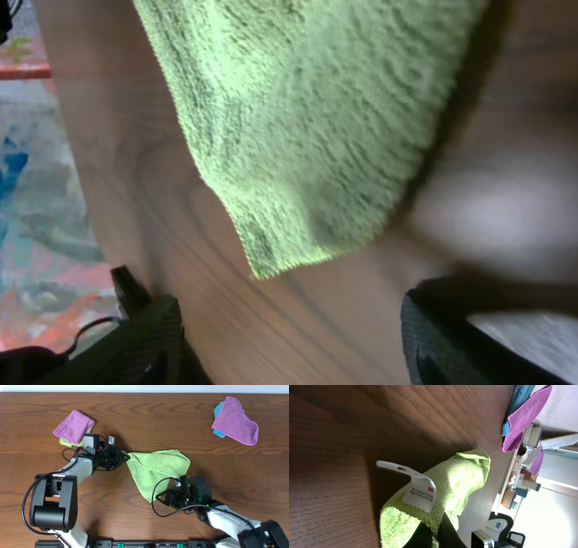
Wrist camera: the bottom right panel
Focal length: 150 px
Prompt: How far away does the point at [540, 530] sit from the point where this was shot, in metres? Number only.
Response: 2.892

Prompt: Estimate the extra distance from the camera to the point at [495, 512] compared with the point at [374, 423]. Answer in metres. Number only.
Response: 1.117

Prompt: Compared to the point at [304, 426], how much farther from the lens is the point at [548, 531], in metres? Number only.
Response: 2.765

Prompt: Tell me the distance from the viewpoint to the point at [472, 434]. Answer in metres. Number only.
Response: 0.270

Prompt: i need the depth for the point at [338, 398]
Answer in metres. Number only.
Response: 0.082

